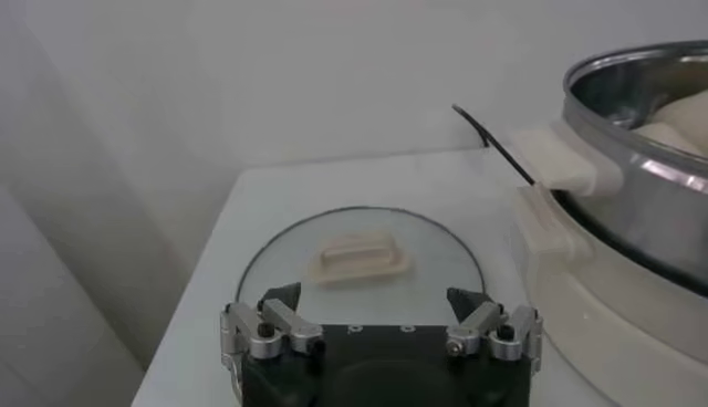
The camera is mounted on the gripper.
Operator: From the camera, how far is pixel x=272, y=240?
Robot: 48.8 cm
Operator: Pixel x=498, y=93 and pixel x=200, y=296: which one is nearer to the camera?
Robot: pixel x=200, y=296
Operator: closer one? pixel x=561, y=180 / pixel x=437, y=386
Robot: pixel x=437, y=386
